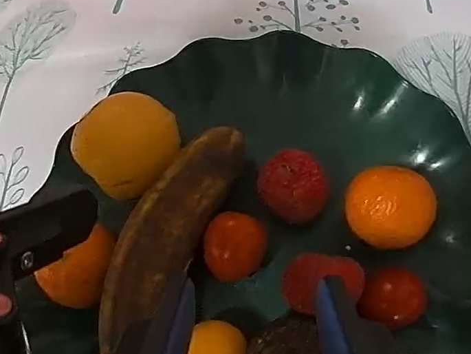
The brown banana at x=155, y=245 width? Roughly 3.2cm
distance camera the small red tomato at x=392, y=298 Roughly 15.8cm
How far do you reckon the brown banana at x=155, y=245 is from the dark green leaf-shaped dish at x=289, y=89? Roughly 10.4cm
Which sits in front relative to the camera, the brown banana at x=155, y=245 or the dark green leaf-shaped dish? The brown banana
